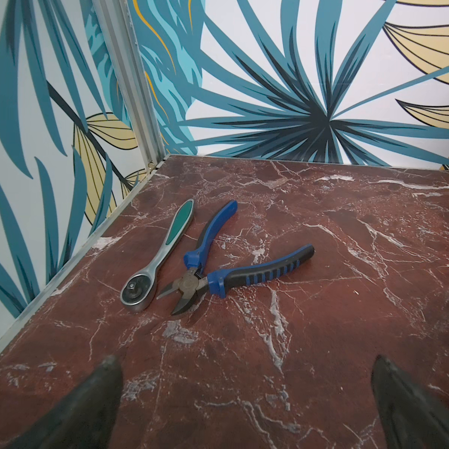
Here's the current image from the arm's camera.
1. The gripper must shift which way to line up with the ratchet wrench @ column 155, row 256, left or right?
Left
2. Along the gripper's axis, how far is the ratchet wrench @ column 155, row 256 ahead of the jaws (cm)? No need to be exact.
~17 cm
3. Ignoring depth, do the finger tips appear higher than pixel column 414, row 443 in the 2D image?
Yes
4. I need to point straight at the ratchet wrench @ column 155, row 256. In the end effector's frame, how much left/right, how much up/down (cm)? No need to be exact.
Left by 10 cm / down by 7 cm
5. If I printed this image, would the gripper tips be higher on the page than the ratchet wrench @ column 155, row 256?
No
